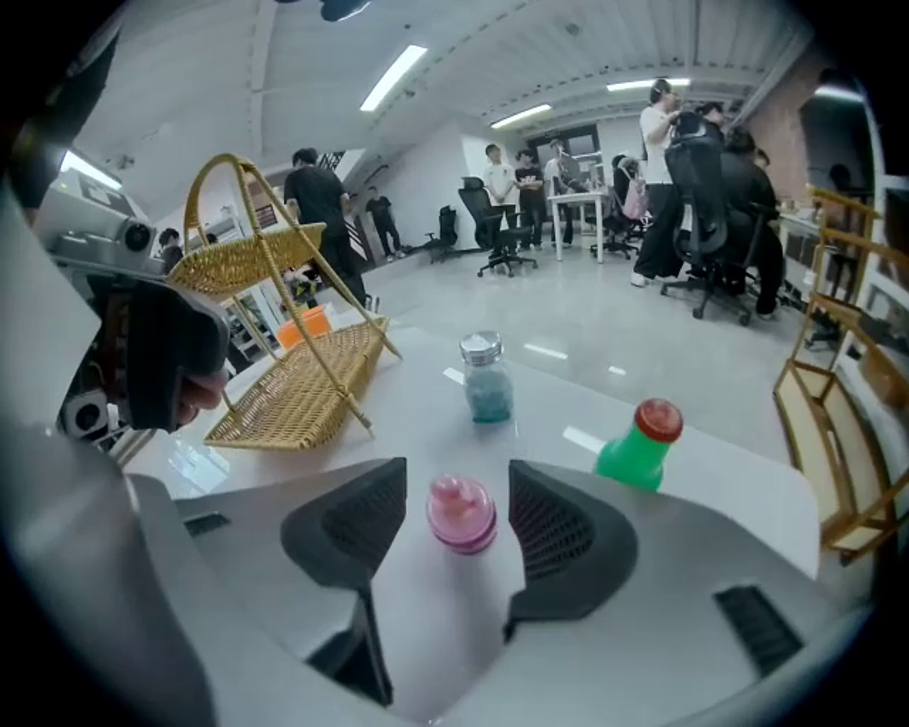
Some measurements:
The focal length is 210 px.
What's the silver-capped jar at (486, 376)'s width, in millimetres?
Close to 34 millimetres.

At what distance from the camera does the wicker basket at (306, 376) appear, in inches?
That's 12.4 inches.

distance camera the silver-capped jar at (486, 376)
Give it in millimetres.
It's about 165 millimetres away.

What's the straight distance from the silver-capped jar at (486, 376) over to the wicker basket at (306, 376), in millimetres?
It comes to 311 millimetres.

